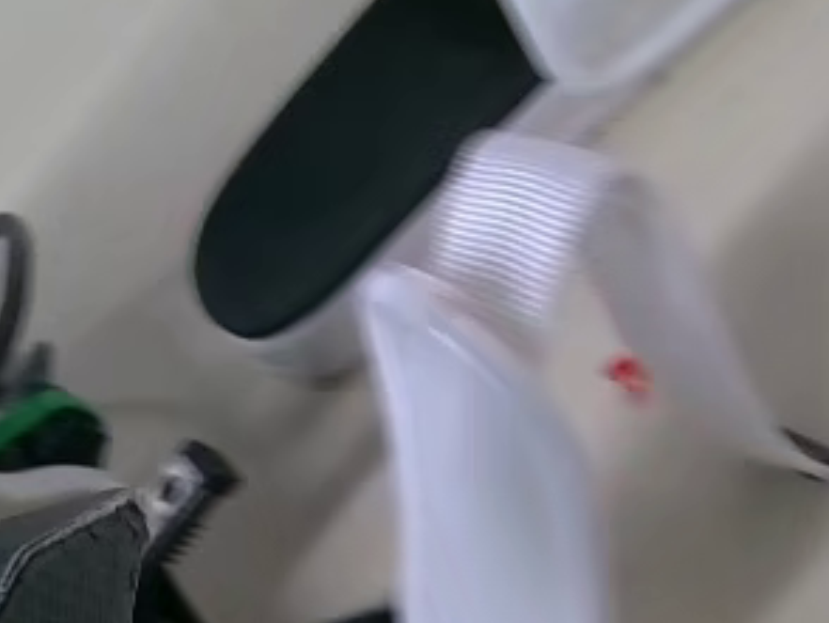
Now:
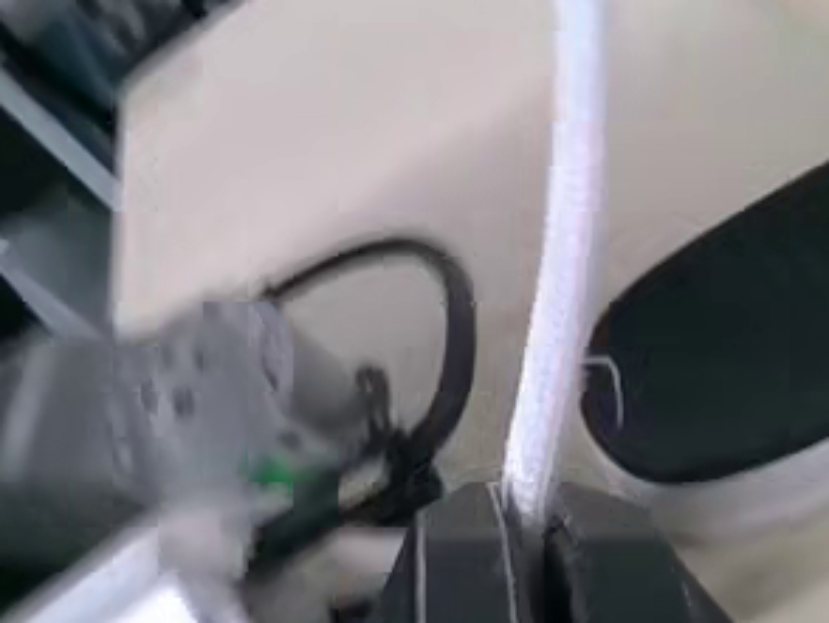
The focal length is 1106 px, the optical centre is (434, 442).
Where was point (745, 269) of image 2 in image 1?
[297, 148]
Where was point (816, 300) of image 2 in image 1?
[351, 150]
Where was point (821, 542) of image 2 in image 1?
hidden
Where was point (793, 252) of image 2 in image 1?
[329, 121]
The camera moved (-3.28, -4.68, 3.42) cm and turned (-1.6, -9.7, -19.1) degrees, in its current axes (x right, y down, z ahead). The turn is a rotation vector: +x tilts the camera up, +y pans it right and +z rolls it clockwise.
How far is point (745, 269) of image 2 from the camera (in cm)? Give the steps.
In image 1: (297, 148)
Lens distortion: small
Corrected for the turn = (297, 148) rotated by (1.6, 9.7, 19.1) degrees = (591, 117)
Shift in x = 591 − 745 = -154 px
Pixels from centre = 591 − 434 = 157 px
Depth = (focal length × move right − pixels from centre × move ahead) ÷ shift = (1106 × (-3.28) − 157 × 3.42) ÷ (-154) = (-3627.68 − 536.94) ÷ (-154) = -4164.62 ÷ (-154) = 27.0 cm
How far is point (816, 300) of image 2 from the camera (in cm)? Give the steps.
In image 1: (351, 150)
Lens distortion: small
Corrected for the turn = (351, 150) rotated by (1.6, 9.7, 19.1) degrees = (643, 134)
Shift in x = 643 − 816 = -173 px
Pixels from centre = 643 − 434 = 209 px
Depth = (focal length × move right − pixels from centre × move ahead) ÷ shift = (1106 × (-3.28) − 209 × 3.42) ÷ (-173) = (-3627.68 − 714.78) ÷ (-173) = -4342.46 ÷ (-173) = 25.1 cm
